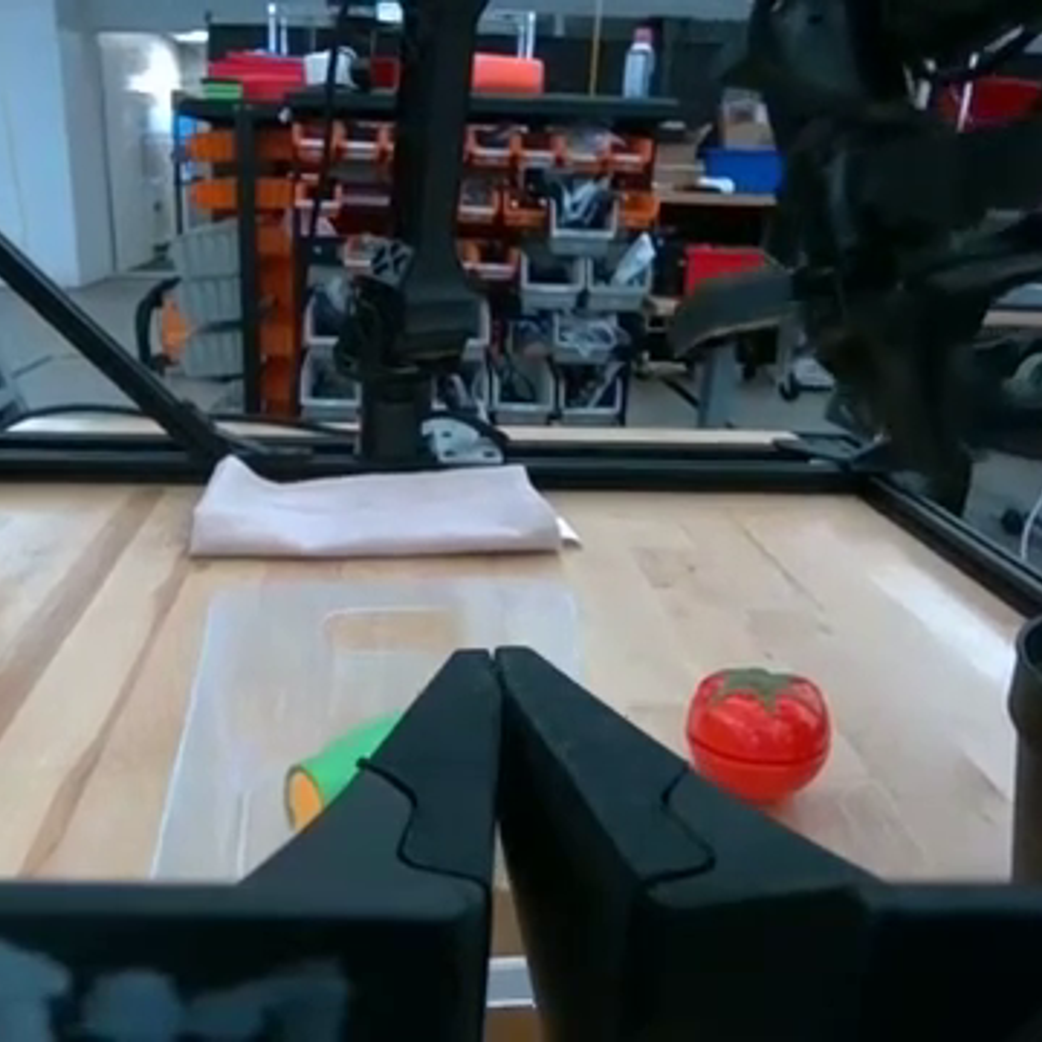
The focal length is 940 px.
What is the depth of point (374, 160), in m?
2.052
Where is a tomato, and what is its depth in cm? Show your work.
Position in the image: (756, 707)
Edge pixels: (687, 736), (829, 736)
Span in the image = 829 - 687 = 142 px
Real span ~ 5.2 cm
Distance from the camera = focal length * real span / span in the image = 940 * 5.2 / 142 = 34.4 cm
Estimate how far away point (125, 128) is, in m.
4.635
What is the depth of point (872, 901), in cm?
3.5
